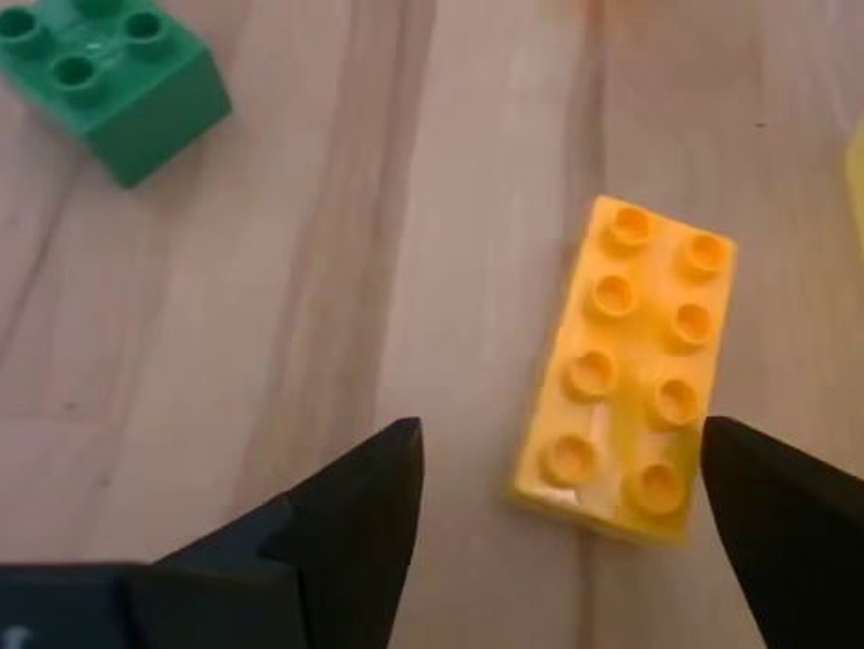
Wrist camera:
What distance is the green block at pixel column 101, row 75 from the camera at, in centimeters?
about 11.1 centimeters
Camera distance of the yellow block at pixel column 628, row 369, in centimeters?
about 10.7 centimeters
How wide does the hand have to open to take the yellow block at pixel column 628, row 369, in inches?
about 1.2 inches
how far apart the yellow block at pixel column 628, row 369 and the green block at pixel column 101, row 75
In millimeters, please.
about 112 millimeters
